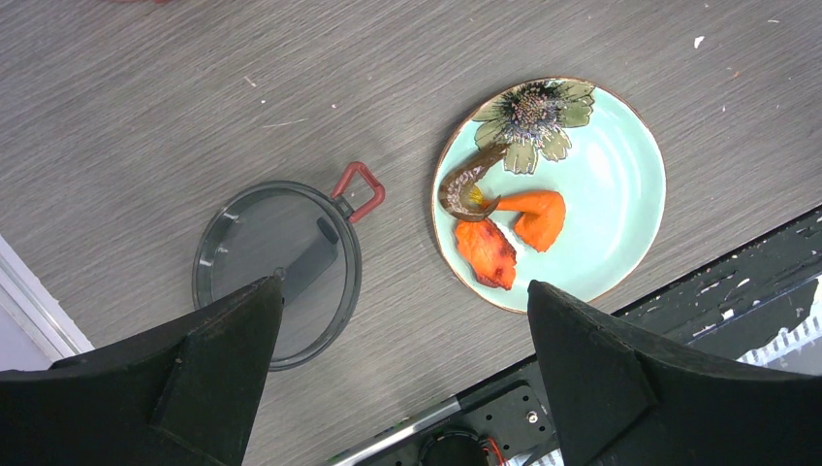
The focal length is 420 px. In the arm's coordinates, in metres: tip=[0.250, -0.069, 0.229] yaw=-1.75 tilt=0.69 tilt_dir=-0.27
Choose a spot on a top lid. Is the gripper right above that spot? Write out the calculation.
Top lid: pixel (281, 232)
Going straight down, the gripper lands at: (390, 209)
Offset right in the image ≈ -0.093 m
Offset up in the image ≈ -0.018 m
Image right, in the arm's axes = (cos(yaw), sin(yaw)) = (cos(-1.75), sin(-1.75)) = (-0.178, -0.984)
Image up, in the arm's axes = (-sin(yaw), cos(yaw)) = (0.984, -0.178)
Move = offset right × image right + offset up × image up = -0.093 × (-0.178, -0.984) + (-0.018) × (0.984, -0.178) = (-0.001, 0.095) m
New position = tip + move = (0.250, -0.069) + (-0.001, 0.095) = (0.249, 0.026) m
Distance to move = √((-0.001)² + 0.095²) = 0.095 m
Lined up (within 0.02 m)? 0.095 ≥ 0.02, so no
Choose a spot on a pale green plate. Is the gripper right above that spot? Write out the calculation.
Pale green plate: pixel (609, 177)
Going straight down, the gripper lands at: (390, 209)
Offset right in the image ≈ 0.189 m
Offset up in the image ≈ 0.027 m
Image right, in the arm's axes = (cos(yaw), sin(yaw)) = (cos(-1.75), sin(-1.75)) = (-0.178, -0.984)
Image up, in the arm's axes = (-sin(yaw), cos(yaw)) = (0.984, -0.178)
Move = offset right × image right + offset up × image up = 0.189 × (-0.178, -0.984) + 0.027 × (0.984, -0.178) = (-0.007, -0.191) m
New position = tip + move = (0.250, -0.069) + (-0.007, -0.191) = (0.243, -0.260) m
Distance to move = √((-0.007)² + (-0.191)²) = 0.191 m
Lined up (within 0.02 m)? 0.191 ≥ 0.02, so no
